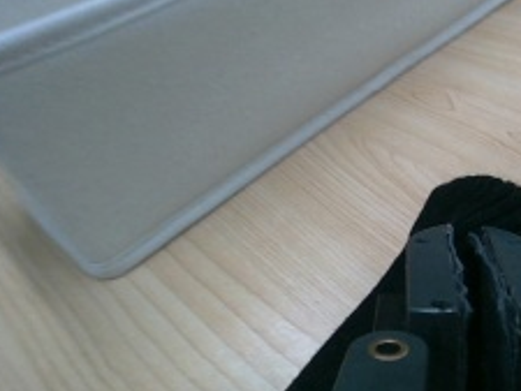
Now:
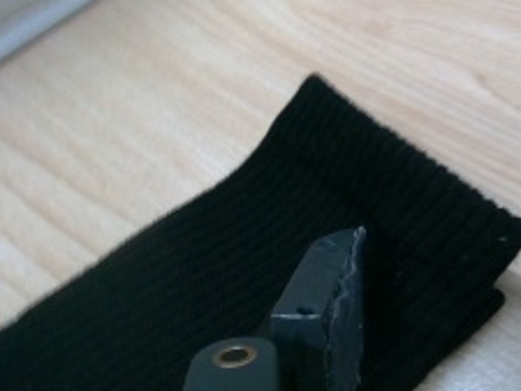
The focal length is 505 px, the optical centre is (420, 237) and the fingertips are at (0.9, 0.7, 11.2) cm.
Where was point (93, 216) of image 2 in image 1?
[305, 346]
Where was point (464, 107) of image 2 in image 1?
out of view
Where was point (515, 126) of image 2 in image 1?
out of view
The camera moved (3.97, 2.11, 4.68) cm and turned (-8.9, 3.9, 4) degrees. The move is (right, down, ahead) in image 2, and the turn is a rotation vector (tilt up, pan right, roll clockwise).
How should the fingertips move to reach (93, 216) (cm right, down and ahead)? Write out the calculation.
In image 1: (305, 346)
Lens distortion: small
With the camera's turn undone = (305, 346) rotated by (8.9, -3.9, -4) degrees = (276, 276)
Parallax in x = 276 - 93 = 183 px
Pixels from centre = 276 - 420 = -144 px
Depth = (focal length * move right - pixels from centre * move ahead) / parallax = (505 * 3.97 - (-144) * 4.68) / 183 = (2004.85 - (-673.92)) / 183 = 2678.77 / 183 = 14.6 cm
Right of the camera = (x - centre x) * depth / focal length = (93 - 420) * 14.6 / 505 = -9.5 cm
Down from the camera = (y - centre y) * depth / focal length = (216 - 237) * 14.6 / 505 = -0.6 cm
Offset = (right, down, depth) - fingertips = (-9.5, -0.6, 14.6) - (0.9, 0.7, 11.2) = (-10.4, -1.3, 3.4) cm
Between the fingers? no
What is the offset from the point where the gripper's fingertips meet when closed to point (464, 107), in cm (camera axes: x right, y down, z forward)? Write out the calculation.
In image 1: out of view, so can't triangulate
Depth by eye ≈ 15.3 cm
Right of the camera = (x - centre x) * depth / focal length = (464 - 420) * 15.3 / 505 = 1.3 cm
Down from the camera = (y - centre y) * depth / focal length = (107 - 237) * 15.3 / 505 = -3.9 cm
Offset = (right, down, depth) - fingertips = (1.3, -3.9, 15.3) - (0.9, 0.7, 11.2) = (0.4, -4.6, 4.1) cm
Between the fingers? no
